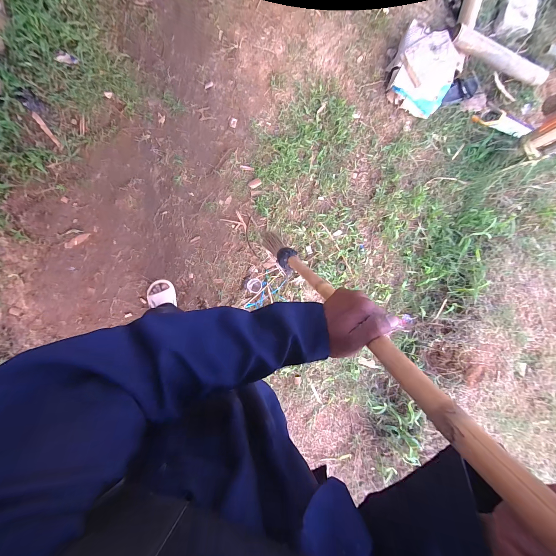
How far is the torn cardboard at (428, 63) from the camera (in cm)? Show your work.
Edges: (448, 31), (404, 111)
Physical span ≈ 47.1 cm
Span in the image = √((448 − 404)² + (111 − 31)²) = 91 px
Focal length ≈ 260 px
Distance from the camera = focal length × physical span / span in the image = 260 × 47.1 / 91 = 134.6 cm
